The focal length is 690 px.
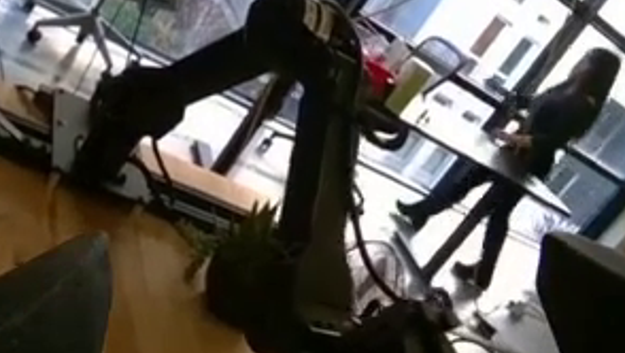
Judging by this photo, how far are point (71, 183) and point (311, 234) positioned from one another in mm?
428

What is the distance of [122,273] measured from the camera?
72.5 centimetres

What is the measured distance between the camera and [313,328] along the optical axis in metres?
0.450

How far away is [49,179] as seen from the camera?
789 millimetres

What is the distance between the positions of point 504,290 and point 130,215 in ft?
12.330

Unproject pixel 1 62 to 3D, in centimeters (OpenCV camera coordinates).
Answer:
(-141.1, -51.4, 300.8)

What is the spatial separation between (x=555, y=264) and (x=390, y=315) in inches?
12.90

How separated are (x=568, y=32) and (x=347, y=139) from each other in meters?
4.453

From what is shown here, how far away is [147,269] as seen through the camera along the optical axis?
762 millimetres

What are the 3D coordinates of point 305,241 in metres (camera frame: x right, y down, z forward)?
(-0.006, 0.045, 0.492)

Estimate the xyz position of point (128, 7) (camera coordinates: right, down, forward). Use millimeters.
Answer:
(-958, -879, 3488)

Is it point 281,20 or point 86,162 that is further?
point 86,162

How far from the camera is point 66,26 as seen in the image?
139.92 inches

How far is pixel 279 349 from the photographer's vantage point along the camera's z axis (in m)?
0.468

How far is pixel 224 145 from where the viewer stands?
343.2 centimetres

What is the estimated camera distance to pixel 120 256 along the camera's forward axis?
75.0 cm

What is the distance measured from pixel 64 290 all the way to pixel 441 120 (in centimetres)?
328.3

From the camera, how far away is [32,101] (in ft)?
2.985

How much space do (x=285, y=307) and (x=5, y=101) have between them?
22.64 inches
